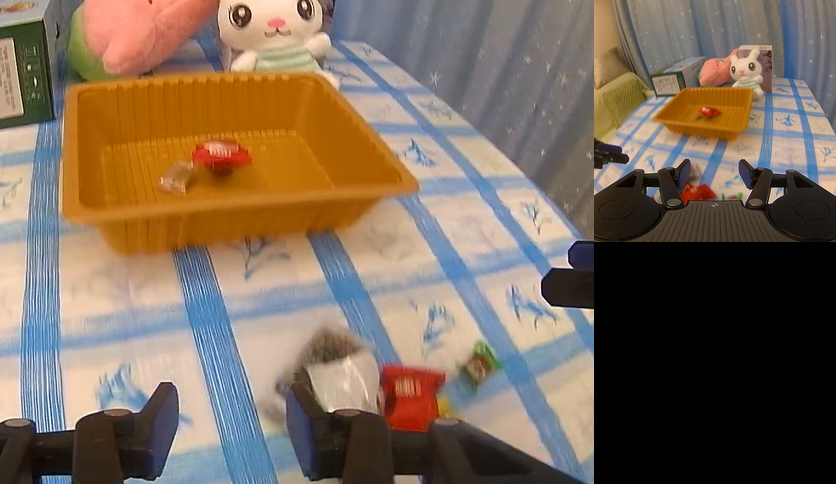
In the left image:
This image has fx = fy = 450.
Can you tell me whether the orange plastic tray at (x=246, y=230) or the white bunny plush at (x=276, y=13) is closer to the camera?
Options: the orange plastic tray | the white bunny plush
the orange plastic tray
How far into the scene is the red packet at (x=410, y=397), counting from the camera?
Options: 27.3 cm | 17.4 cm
27.3 cm
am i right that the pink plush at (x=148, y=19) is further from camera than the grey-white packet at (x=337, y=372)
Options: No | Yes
Yes
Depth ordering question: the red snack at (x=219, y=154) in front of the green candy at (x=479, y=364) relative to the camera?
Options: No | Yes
No
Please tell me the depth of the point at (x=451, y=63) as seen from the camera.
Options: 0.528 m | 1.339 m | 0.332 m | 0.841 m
0.841 m
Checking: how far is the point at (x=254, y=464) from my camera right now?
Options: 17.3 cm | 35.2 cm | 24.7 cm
24.7 cm
